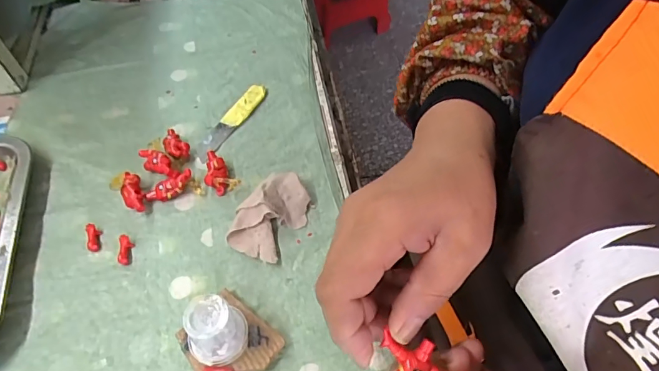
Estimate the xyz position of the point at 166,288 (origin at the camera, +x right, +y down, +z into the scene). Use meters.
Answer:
(-0.122, 0.077, 0.329)

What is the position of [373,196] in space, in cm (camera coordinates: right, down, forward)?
(2.3, 0.6, 22.4)

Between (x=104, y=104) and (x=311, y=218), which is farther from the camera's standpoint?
(x=104, y=104)

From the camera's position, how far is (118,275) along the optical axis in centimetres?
33.5

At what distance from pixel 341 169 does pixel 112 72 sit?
0.885ft

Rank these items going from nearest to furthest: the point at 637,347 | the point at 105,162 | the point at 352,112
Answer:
the point at 637,347
the point at 105,162
the point at 352,112

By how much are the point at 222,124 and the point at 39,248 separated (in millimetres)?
181

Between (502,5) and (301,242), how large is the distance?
0.234m

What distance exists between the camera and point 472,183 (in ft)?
0.764

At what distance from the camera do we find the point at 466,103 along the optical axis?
10.90 inches

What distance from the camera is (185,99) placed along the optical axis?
0.442 m

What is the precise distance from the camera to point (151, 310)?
12.59 inches

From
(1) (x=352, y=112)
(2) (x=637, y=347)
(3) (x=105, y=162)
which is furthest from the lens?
(1) (x=352, y=112)

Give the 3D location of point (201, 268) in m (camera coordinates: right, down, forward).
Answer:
(-0.099, 0.064, 0.338)

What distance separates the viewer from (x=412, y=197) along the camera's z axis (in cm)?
21.9

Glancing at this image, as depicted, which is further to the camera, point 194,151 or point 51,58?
point 51,58

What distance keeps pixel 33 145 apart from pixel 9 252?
0.119m

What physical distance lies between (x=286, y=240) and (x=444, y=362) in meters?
0.153

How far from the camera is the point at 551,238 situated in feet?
0.735

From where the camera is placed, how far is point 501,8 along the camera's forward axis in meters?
0.311

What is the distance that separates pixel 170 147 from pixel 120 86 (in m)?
0.114

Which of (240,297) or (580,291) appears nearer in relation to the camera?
(580,291)

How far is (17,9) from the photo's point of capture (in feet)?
1.624
